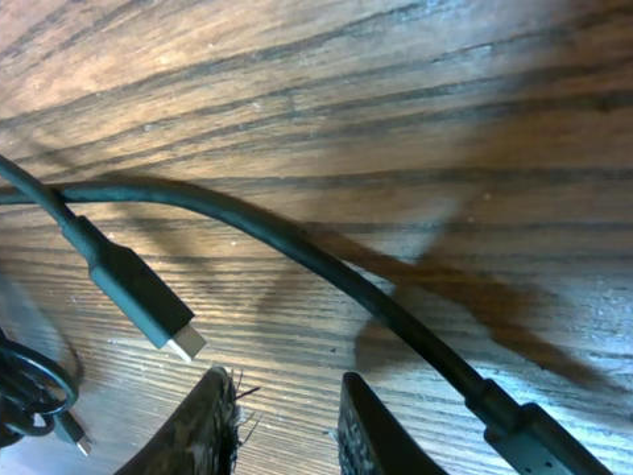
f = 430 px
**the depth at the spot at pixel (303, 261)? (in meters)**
0.085 meters or so.

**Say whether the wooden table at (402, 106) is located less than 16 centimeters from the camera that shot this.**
Yep.

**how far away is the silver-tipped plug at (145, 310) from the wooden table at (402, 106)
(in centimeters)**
Roughly 6.3 centimeters.

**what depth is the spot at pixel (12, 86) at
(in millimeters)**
Somewhere near 95 millimeters.

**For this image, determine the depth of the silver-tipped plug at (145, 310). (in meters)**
About 0.087 meters from the camera.

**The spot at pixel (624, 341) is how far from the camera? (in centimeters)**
About 7.0 centimeters.

